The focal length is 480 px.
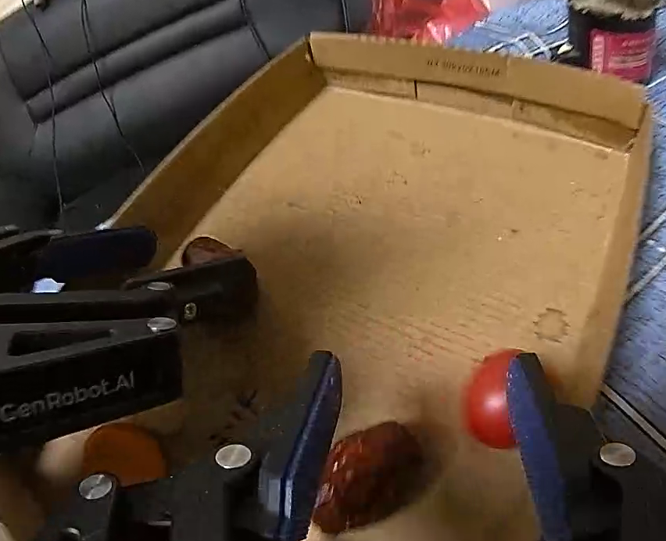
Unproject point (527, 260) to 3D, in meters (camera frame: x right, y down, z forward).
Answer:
(0.079, -0.004, 0.187)

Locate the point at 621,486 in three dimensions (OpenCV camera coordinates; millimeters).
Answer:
(42, 35, 59)

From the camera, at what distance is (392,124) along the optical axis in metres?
0.26

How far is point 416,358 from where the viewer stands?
175 mm

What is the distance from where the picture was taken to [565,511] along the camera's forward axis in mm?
61

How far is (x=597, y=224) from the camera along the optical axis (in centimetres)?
18.8

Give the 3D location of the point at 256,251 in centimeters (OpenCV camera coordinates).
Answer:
(-3.6, -0.9, 22.6)

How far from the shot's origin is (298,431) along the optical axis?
89mm

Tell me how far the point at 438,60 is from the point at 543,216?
0.10 meters

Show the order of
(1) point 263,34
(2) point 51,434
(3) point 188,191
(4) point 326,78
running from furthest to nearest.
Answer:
(1) point 263,34 > (4) point 326,78 > (3) point 188,191 > (2) point 51,434

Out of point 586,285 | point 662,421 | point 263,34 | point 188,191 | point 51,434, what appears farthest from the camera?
point 263,34

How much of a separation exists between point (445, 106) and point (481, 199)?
0.08 m

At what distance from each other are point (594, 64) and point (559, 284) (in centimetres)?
15.1

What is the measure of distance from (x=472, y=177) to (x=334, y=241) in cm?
7.2

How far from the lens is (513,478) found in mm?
141

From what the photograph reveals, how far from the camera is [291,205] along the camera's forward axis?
0.784 feet

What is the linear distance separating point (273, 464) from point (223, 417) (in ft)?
0.35

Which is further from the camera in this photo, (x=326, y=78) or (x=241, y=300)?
(x=326, y=78)

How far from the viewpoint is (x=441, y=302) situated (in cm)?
18.7

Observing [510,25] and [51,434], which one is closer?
[51,434]

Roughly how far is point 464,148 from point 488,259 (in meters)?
0.07

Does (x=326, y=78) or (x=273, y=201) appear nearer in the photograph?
(x=273, y=201)

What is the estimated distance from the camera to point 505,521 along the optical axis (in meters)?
0.14
